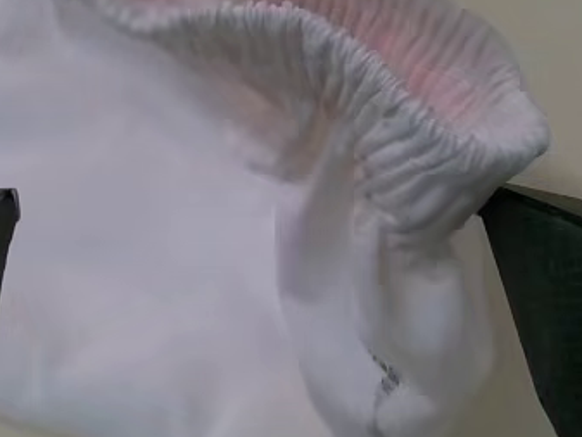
Roughly how far is the point at (11, 171) from the point at (380, 327) in the actual scene in inches? Use a full sentence. -> The vector from the point at (11, 171) to the point at (380, 327) has a length of 5.6 in.
how far away is the point at (430, 335) from the camera in this shot
In inches, please. Use a full sentence. -> The distance between the lens and the point at (430, 335) is 3.9 in.
Range to the point at (380, 327) in inches? Use a full sentence. -> The point at (380, 327) appears at a camera distance of 4.0 in.
how far away is the point at (38, 94) from the point at (430, 335)
In inches, please. Use a full sentence. -> Measured point to point, the point at (430, 335) and the point at (38, 94) are 6.1 in apart.
Tell me if the point at (201, 394) is beyond 10 in from the camera. Write 1 for yes and 0 for no. -> 0
Can you measure the point at (92, 329) to the point at (361, 182) in inches? Use a full sentence. -> As the crow flies, the point at (92, 329) to the point at (361, 182) is 3.8 in.
Give me the depth of the point at (92, 329). In inches, please. Use a full sentence. -> The estimated depth of the point at (92, 329) from the camera is 6.5 in.
camera to the point at (38, 94) distance pls
In inches, please. Use a full sentence. -> Seen from the camera, the point at (38, 94) lies at a depth of 8.1 in.
